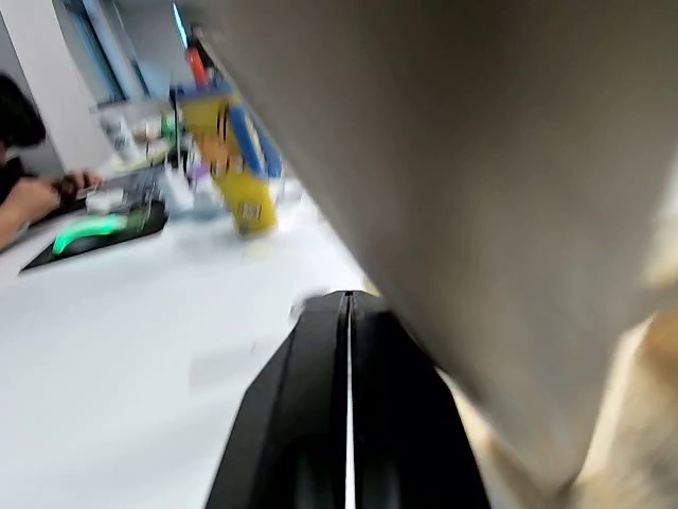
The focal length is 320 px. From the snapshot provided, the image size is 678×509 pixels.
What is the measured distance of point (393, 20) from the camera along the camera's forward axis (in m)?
0.047

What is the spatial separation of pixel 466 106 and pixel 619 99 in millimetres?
26

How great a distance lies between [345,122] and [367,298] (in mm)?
43

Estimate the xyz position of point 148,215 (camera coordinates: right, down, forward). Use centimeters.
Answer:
(-36.3, -11.2, 59.2)

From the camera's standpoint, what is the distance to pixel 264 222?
0.461 meters

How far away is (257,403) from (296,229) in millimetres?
395

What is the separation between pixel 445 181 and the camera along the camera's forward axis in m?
0.061

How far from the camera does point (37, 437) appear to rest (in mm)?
233

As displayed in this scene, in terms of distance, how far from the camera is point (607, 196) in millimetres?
61

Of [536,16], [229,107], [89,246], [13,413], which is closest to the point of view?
[536,16]

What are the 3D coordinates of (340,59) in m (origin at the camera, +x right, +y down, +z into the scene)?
(-0.001, -0.035, 0.052)

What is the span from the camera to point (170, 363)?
0.271 metres

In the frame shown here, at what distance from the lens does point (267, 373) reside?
0.066 metres

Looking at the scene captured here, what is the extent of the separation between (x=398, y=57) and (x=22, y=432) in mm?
352

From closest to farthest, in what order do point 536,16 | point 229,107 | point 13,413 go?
point 536,16
point 13,413
point 229,107

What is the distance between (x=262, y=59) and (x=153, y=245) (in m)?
0.512

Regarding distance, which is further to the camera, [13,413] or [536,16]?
[13,413]

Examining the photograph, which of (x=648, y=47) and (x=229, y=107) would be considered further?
(x=229, y=107)

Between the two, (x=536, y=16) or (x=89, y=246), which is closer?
(x=536, y=16)

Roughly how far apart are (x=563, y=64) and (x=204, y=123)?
43.9cm

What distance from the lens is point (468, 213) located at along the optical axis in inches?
2.47

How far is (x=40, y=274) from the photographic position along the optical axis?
18.95 inches

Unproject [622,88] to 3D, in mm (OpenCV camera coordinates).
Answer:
(46, -31, 52)
